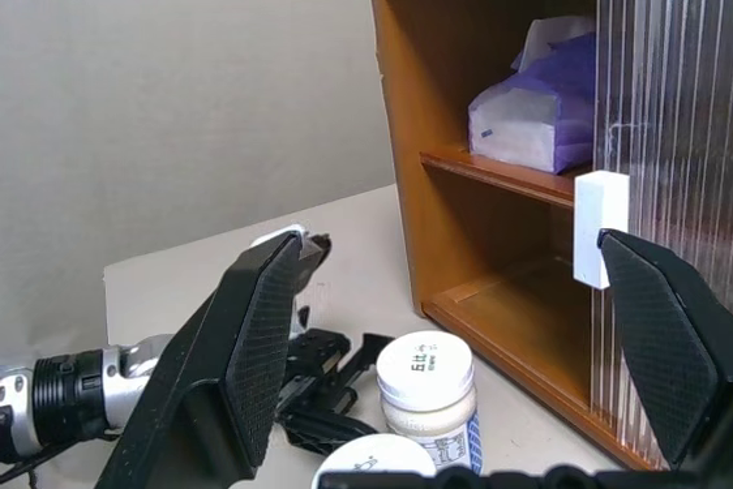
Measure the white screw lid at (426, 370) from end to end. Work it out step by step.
Actual size ~ 5.1 cm
Edges: (377, 370), (472, 370)
Apparent size = 472 - 377 = 95 px
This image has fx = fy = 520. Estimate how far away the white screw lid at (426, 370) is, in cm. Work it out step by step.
Distance from the camera = focal length * actual size / apparent size = 520 * 5.1 / 95 = 27.9 cm
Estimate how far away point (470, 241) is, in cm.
46.8
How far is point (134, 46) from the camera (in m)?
0.954
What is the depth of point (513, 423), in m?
0.342
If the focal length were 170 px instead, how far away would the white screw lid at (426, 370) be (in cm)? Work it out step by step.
Distance from the camera = focal length * actual size / apparent size = 170 * 5.1 / 95 = 9.1 cm
